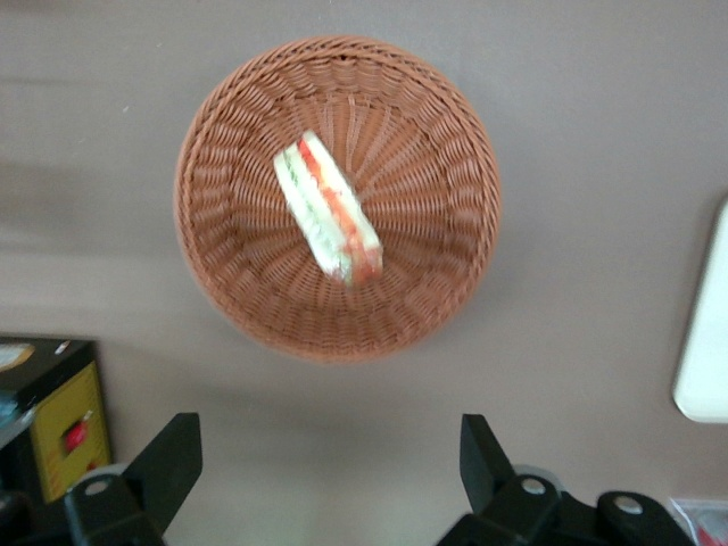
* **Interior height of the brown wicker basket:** 4.6 cm
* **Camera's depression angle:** 74°
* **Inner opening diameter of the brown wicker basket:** 27.5 cm
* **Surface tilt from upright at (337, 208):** 41°
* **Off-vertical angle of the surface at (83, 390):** 2°
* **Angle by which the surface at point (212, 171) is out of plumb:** 25°
